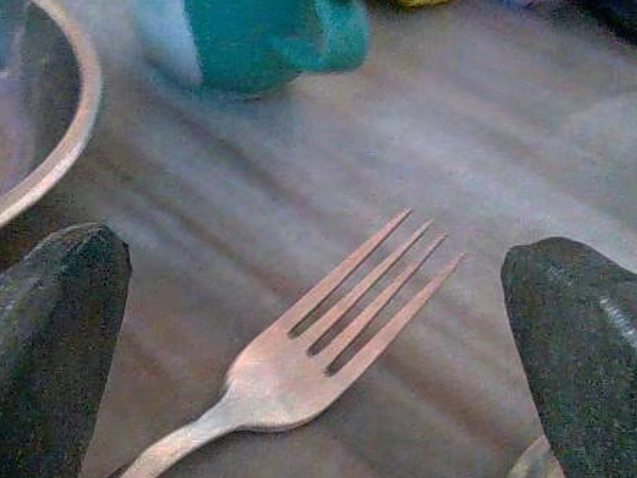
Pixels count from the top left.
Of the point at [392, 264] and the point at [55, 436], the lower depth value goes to the point at [55, 436].
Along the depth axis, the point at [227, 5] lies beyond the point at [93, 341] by 0.103m.
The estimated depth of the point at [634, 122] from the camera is 0.322m.
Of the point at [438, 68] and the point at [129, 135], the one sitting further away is the point at [438, 68].
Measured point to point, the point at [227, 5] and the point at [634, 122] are 0.242m apart.
